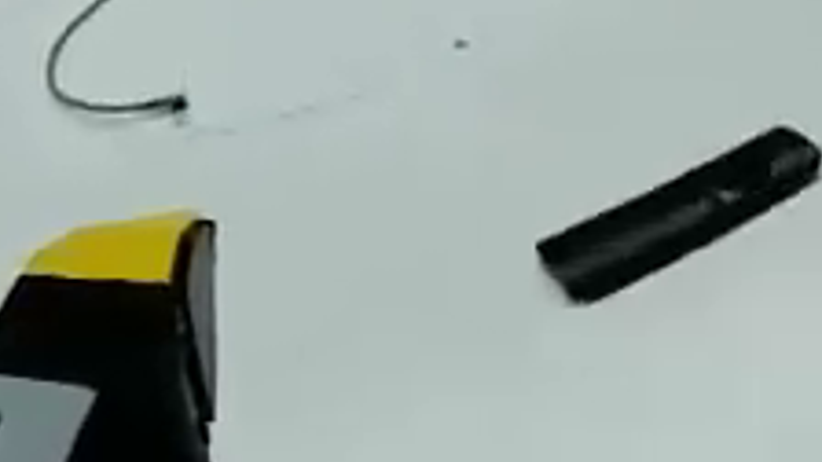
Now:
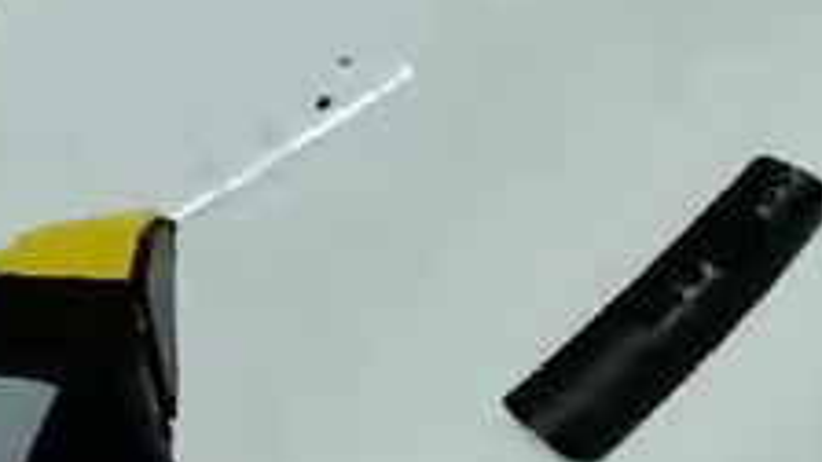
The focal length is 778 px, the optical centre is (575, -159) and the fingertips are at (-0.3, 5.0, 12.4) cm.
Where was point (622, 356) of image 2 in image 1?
[636, 240]
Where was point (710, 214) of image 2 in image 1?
[727, 158]
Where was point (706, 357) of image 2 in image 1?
[699, 255]
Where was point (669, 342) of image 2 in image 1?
[676, 235]
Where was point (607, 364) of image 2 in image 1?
[623, 243]
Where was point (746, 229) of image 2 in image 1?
[757, 173]
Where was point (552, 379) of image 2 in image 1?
[577, 240]
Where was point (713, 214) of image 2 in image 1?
[731, 158]
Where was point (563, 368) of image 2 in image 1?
[587, 235]
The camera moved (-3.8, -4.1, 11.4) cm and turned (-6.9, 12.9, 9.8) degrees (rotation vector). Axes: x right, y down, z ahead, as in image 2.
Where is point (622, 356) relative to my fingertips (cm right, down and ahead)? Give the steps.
In image 1: (636, 240)
Lens distortion: too large to triangulate
Depth by eye ≈ 23.0 cm
Right of the camera ≈ 1.6 cm
Down from the camera ≈ 18.1 cm
From the fingertips = (right, down, depth) − fingertips = (1.6, 18.1, 23.0) − (-0.3, 5.0, 12.4) = (1.9, 13.1, 10.6) cm
Between the fingers? no
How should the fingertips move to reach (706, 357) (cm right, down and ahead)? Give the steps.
In image 1: (699, 255)
Lens distortion: too large to triangulate
Depth by eye ≈ 23.4 cm
Right of the camera ≈ 4.7 cm
Down from the camera ≈ 18.7 cm
From the fingertips = (right, down, depth) − fingertips = (4.7, 18.7, 23.4) − (-0.3, 5.0, 12.4) = (5.0, 13.7, 11.0) cm
Between the fingers? no
